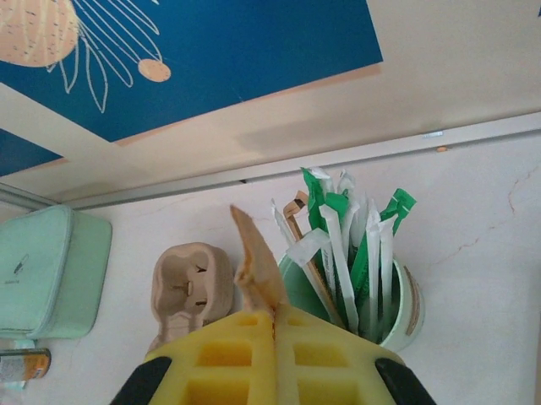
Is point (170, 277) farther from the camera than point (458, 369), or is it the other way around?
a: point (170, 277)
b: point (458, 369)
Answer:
a
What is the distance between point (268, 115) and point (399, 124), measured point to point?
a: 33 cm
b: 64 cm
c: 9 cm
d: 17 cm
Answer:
d
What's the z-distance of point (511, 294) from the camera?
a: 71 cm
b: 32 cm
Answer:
b
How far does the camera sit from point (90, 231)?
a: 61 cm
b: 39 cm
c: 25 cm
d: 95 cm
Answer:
a
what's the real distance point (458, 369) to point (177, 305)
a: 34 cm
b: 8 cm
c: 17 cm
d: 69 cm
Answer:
a
